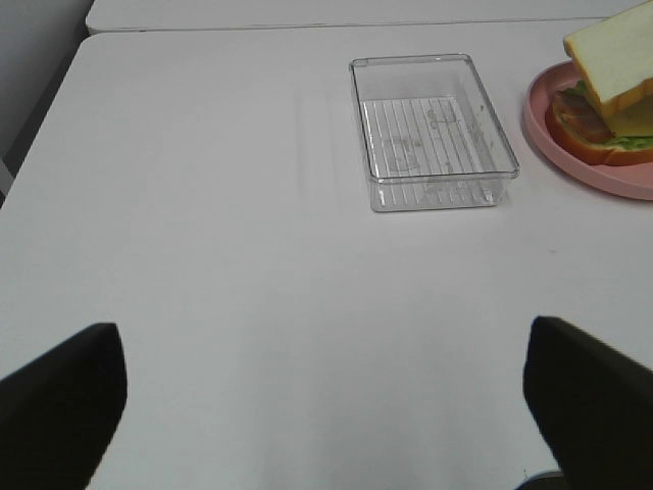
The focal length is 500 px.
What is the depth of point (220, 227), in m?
0.467
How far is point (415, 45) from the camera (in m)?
0.667
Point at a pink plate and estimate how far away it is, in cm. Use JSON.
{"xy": [631, 181], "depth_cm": 47.2}
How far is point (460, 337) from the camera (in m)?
0.394
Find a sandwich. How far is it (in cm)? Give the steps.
Pixel: (599, 119)
Endpoints: (598, 22), (598, 163)
Apparent span = 163 - 22 = 141 px
Actual span ≈ 13.6 cm
Distance from the camera = focal length × actual span / apparent span = 500 × 13.6 / 141 = 48.2 cm
